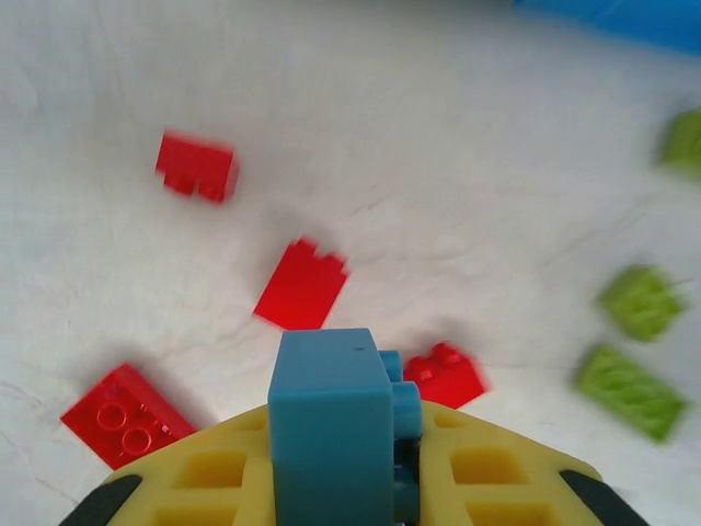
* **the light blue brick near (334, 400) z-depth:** 0.061 m
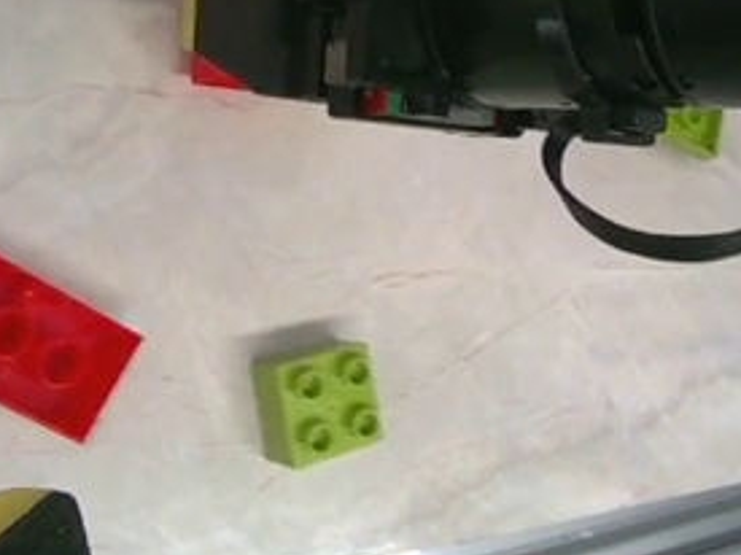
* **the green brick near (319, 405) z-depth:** 0.319 m
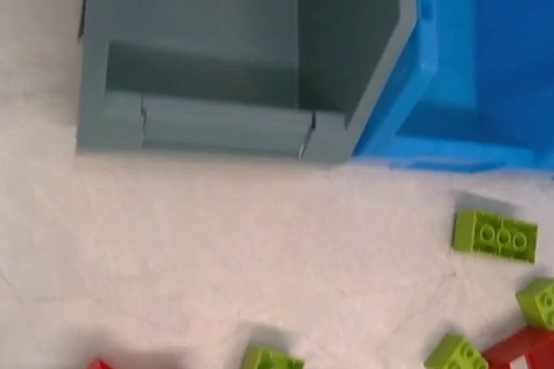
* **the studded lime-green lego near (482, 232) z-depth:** 0.383 m
